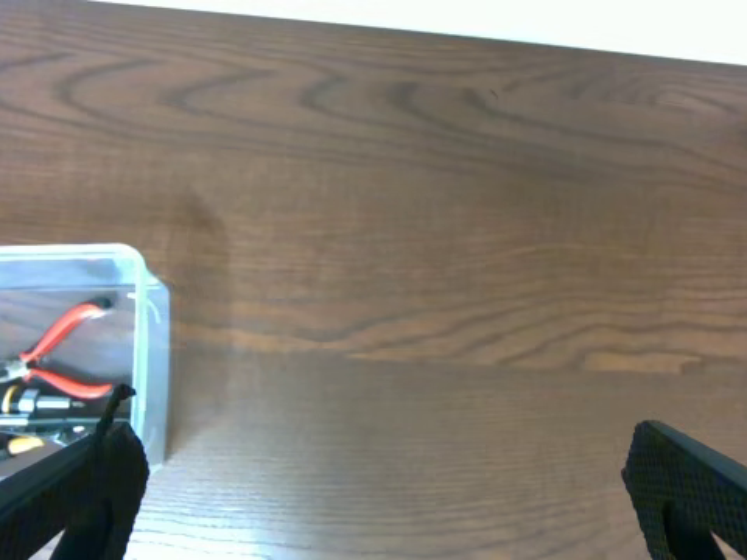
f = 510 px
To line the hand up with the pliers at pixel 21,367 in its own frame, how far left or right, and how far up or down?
left by 0.305 metres / down by 0.172 metres

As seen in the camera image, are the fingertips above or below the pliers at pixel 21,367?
below

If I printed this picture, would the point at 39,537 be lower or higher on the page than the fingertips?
lower

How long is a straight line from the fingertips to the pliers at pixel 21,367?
0.446 metres

